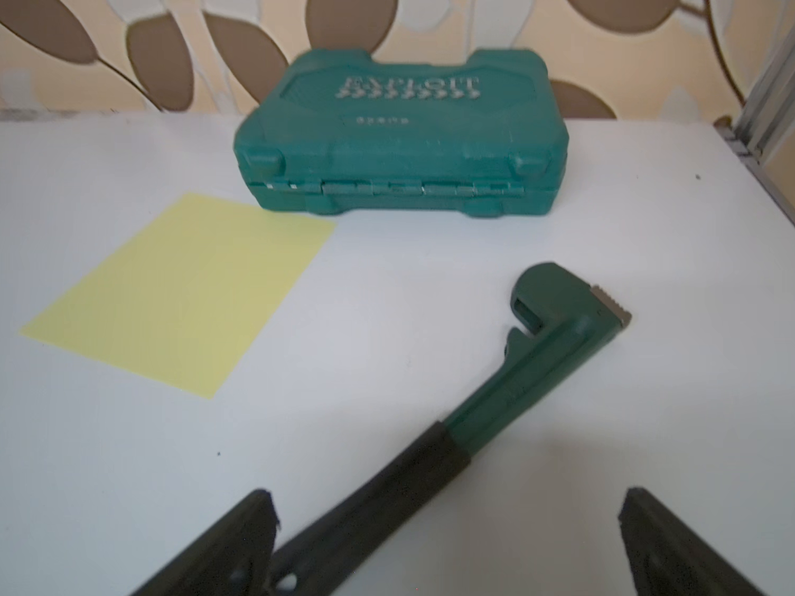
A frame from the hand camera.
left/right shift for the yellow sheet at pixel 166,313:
7.1 inches left.
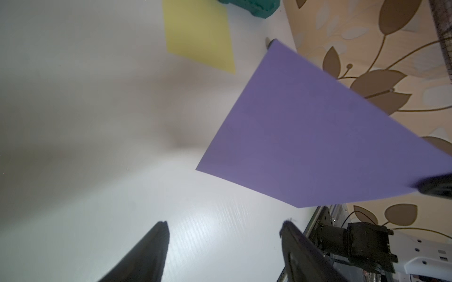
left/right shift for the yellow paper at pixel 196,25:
2.0 inches left.
